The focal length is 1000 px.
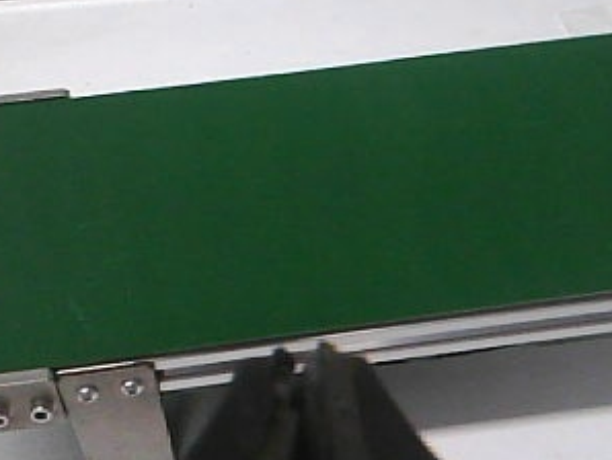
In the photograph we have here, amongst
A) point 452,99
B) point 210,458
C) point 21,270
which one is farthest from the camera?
point 452,99

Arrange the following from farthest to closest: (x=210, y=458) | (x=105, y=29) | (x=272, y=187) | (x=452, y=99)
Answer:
(x=105, y=29)
(x=452, y=99)
(x=272, y=187)
(x=210, y=458)

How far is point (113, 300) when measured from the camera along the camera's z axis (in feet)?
1.204

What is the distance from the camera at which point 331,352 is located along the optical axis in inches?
4.93

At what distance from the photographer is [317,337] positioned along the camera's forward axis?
13.95 inches

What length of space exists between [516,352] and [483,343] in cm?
6.8

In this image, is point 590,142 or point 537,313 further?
point 590,142

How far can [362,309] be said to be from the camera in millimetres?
360

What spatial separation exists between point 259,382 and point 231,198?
297 mm

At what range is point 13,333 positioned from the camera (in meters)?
0.358

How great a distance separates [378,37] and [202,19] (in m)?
0.108

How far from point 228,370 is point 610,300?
0.138 meters

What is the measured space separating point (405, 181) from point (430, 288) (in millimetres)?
56

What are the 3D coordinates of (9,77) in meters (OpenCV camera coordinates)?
(-0.169, -0.087, 0.571)

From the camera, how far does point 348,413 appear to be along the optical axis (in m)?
0.098

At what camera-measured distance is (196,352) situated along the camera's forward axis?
0.352 m

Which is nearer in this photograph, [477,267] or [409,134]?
[477,267]

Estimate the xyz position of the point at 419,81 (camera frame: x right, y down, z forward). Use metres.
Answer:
(0.051, -0.067, 0.447)

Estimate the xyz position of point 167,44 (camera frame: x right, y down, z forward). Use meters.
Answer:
(-0.081, -0.109, 0.587)

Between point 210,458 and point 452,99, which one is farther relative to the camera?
point 452,99

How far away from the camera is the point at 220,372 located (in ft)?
1.174

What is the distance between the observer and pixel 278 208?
0.397 metres

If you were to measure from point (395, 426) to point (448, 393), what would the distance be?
0.328 m
